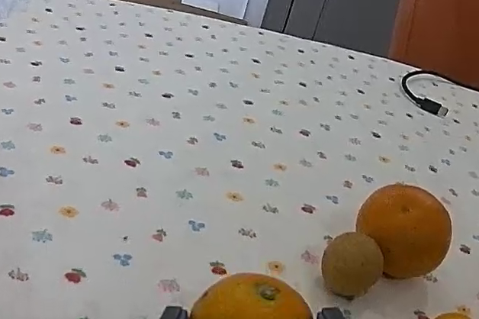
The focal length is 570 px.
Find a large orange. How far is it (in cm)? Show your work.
Position in the image: (406, 222)
Edges: (382, 187), (433, 270)
Size in the image = √((433 − 382)² + (270 − 187)²) = 97 px
Physical size ≈ 4.2 cm
Depth = focal length × physical size / size in the image = 570 × 4.2 / 97 = 24.7 cm
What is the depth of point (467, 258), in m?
0.277
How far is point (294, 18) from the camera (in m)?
1.677
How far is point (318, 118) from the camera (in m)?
0.376
